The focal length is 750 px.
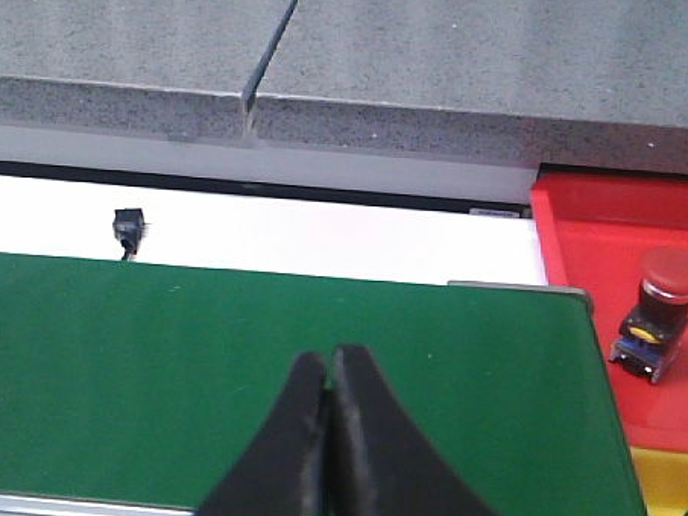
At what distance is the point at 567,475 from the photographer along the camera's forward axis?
328mm

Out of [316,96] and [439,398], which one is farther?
[316,96]

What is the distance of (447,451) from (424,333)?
0.232 feet

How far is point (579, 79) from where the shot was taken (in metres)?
0.58

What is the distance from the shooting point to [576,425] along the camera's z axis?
0.35 metres

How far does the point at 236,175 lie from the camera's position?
596 millimetres

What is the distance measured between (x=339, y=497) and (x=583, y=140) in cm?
48.5

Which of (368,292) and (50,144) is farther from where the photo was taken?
(50,144)

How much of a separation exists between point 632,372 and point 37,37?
0.51 meters

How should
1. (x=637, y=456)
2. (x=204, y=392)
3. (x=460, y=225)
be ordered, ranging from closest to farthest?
(x=204, y=392), (x=637, y=456), (x=460, y=225)

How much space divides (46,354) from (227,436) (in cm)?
10.4

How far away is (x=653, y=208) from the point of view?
572 mm

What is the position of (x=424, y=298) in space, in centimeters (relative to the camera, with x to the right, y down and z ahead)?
(4.3, 2.2, 40.8)

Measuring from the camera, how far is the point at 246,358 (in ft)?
1.21

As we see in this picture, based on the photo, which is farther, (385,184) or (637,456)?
(385,184)

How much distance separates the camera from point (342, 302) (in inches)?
15.84

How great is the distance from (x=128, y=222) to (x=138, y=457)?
0.26 m

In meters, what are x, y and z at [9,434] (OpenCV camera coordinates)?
(-0.145, 0.076, 0.331)

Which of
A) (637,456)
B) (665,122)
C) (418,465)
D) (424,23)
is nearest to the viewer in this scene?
(418,465)

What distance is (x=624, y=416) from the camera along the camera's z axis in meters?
0.44

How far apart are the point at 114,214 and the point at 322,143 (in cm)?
17.1

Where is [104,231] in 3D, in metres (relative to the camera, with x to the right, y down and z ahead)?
(-0.181, -0.020, 0.560)

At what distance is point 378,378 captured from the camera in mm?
101
